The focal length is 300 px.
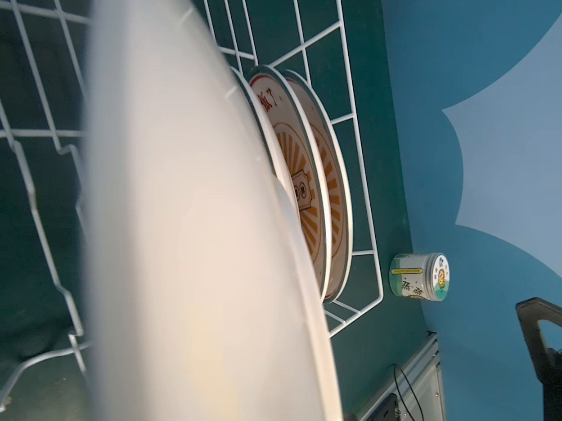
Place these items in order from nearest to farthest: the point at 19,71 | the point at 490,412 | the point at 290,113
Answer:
the point at 290,113 < the point at 19,71 < the point at 490,412

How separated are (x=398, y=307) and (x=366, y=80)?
15.94 inches

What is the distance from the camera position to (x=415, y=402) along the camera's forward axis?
0.58 m

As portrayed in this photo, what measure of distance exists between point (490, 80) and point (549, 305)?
0.50 meters

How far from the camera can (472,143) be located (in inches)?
22.24

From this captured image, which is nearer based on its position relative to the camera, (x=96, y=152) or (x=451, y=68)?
(x=96, y=152)

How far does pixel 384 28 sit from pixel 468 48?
0.16 meters

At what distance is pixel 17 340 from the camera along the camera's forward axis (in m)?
0.23

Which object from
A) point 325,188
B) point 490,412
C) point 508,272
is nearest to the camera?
point 325,188

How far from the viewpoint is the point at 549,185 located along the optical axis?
0.48 m

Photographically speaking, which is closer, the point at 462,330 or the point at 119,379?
the point at 119,379

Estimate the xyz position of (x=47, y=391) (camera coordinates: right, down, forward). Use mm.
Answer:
(-177, 129, 235)

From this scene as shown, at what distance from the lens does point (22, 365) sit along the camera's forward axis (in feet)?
0.75

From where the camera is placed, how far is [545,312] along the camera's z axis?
16.8 cm

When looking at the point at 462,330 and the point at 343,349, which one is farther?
the point at 462,330

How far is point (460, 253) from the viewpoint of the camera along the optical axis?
1.981ft

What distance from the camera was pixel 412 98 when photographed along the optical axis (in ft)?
2.08

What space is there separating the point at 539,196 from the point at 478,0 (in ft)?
1.10

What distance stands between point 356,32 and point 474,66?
223 millimetres

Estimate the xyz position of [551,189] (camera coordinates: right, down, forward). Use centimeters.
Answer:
(47.1, -3.6, 48.1)

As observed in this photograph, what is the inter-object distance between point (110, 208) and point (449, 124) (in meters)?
0.67

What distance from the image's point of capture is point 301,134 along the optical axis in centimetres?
20.9

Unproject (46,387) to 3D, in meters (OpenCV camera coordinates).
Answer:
(-0.177, 0.126, 0.235)
